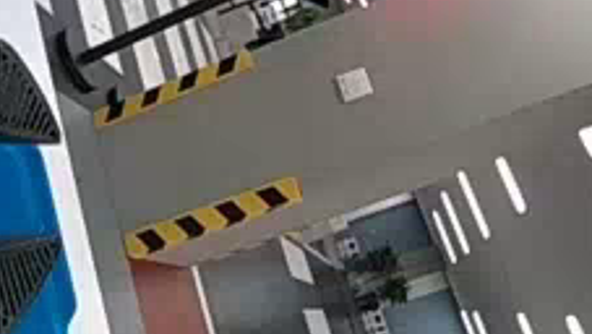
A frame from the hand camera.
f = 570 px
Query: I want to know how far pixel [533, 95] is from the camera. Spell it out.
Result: Seven feet
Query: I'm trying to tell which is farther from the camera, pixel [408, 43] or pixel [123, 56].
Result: Pixel [123, 56]
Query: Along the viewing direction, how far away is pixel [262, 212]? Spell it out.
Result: Eight feet
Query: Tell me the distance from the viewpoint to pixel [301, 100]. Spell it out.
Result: Eight feet
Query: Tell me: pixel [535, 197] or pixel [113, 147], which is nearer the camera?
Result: Pixel [113, 147]
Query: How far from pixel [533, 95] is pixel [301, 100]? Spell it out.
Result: Three feet
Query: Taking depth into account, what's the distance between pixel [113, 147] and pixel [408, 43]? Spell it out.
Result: Four feet
